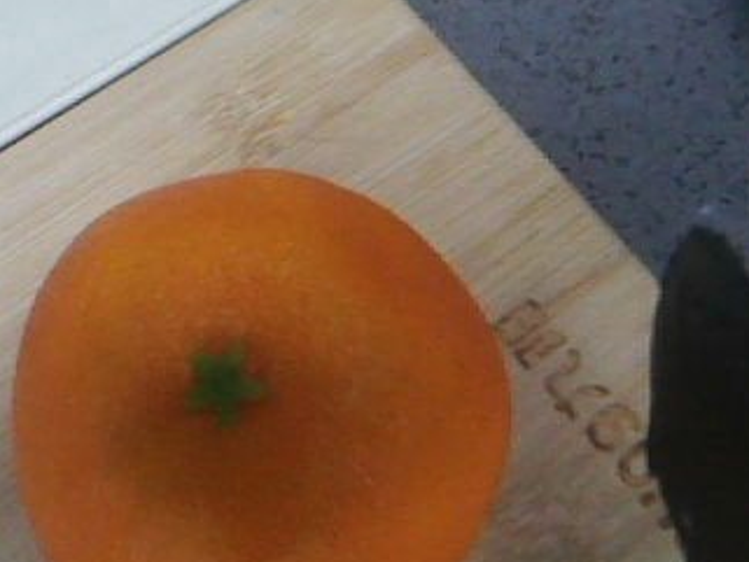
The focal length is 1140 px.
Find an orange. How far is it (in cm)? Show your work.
Position in the image: (262, 413)
Edge pixels: (15, 425), (507, 425)
Span in the image = 507 − 15 = 492 px
Real span ≈ 7.0 cm
Distance = focal length × real span / span in the image = 1140 × 7.0 / 492 = 16.2 cm
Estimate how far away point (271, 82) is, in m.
0.235
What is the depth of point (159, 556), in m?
0.148
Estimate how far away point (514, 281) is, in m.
0.213
